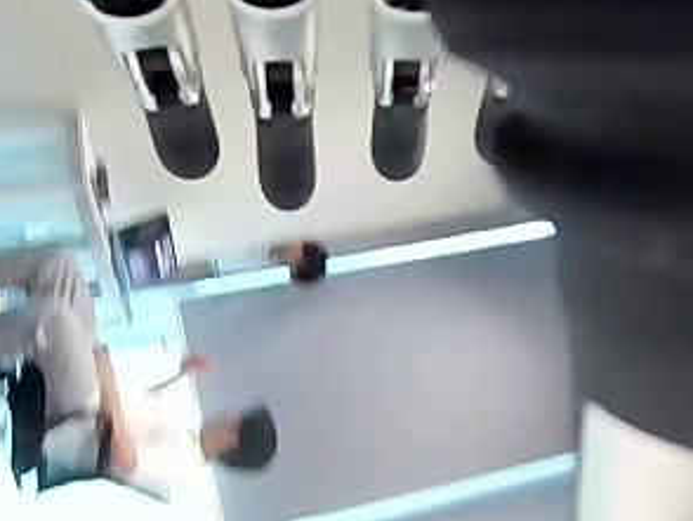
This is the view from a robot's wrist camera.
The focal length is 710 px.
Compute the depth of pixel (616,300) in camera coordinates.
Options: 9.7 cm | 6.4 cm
6.4 cm
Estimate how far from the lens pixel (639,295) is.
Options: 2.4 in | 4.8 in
2.4 in
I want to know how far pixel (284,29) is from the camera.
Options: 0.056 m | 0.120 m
0.120 m
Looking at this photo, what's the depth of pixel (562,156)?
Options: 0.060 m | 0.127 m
0.060 m
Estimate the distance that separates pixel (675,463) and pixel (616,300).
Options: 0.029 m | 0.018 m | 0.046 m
0.018 m
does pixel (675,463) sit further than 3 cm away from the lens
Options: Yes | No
Yes
